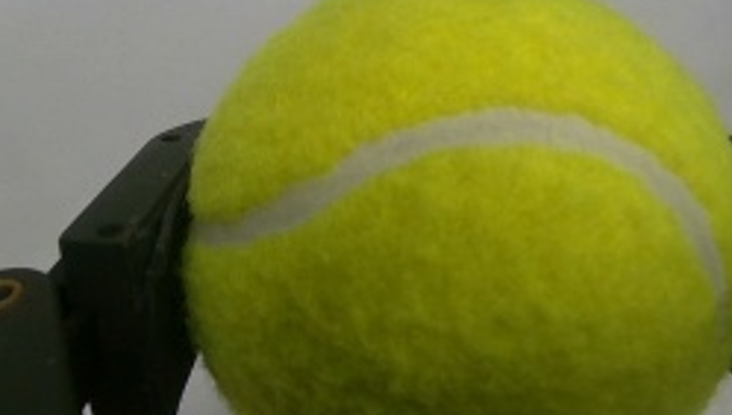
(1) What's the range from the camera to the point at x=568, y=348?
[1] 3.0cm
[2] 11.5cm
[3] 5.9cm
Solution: 3
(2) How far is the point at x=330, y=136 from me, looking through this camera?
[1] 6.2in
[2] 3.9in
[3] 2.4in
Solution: 3
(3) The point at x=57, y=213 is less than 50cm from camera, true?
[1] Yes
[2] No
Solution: 1
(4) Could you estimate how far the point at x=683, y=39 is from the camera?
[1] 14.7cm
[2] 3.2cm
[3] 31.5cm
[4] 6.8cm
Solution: 3
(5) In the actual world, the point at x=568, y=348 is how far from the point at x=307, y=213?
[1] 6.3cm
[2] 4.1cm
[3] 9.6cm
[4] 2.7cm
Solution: 4
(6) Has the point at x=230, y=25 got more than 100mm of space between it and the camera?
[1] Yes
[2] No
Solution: 1
